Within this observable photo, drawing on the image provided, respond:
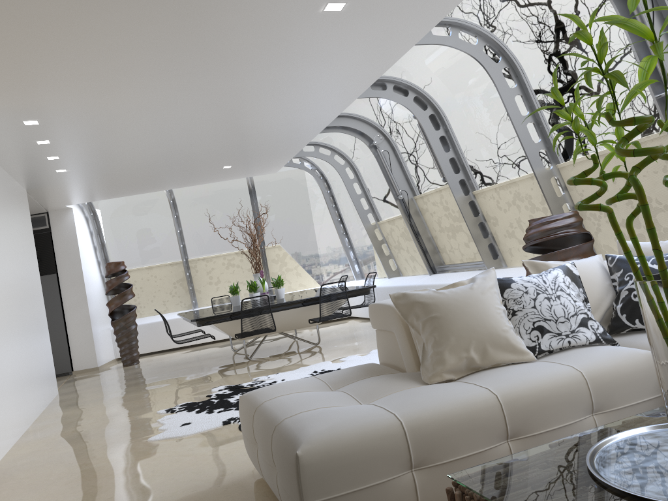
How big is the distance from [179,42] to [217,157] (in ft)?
13.3

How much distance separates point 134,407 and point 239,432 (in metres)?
2.23

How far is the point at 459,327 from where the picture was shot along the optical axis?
9.47 feet

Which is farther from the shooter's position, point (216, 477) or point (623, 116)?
point (623, 116)

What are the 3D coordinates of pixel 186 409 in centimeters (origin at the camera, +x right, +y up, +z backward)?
(-140, -151, -549)

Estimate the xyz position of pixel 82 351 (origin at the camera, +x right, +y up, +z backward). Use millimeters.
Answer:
(-4426, -1774, -10181)

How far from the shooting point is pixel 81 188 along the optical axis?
874 centimetres

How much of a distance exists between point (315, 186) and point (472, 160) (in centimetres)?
496

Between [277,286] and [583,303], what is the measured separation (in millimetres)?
5994

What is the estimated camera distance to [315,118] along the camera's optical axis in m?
6.96

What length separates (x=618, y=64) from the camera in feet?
15.6

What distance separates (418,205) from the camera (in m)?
8.59

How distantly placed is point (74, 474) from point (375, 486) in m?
2.71

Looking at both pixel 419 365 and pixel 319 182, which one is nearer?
pixel 419 365

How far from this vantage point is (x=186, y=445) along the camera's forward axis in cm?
424

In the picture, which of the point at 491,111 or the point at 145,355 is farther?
the point at 145,355

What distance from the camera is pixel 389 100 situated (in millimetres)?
7639

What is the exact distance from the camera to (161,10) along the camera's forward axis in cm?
367

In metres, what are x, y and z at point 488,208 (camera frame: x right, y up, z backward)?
(1.89, 0.52, -7.10)

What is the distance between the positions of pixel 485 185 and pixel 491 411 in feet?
16.4

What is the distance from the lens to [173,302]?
11.7 m

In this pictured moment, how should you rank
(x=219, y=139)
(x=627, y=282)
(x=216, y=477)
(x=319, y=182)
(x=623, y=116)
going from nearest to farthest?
(x=627, y=282)
(x=216, y=477)
(x=623, y=116)
(x=219, y=139)
(x=319, y=182)

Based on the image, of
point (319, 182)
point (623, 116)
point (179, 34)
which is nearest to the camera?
point (179, 34)
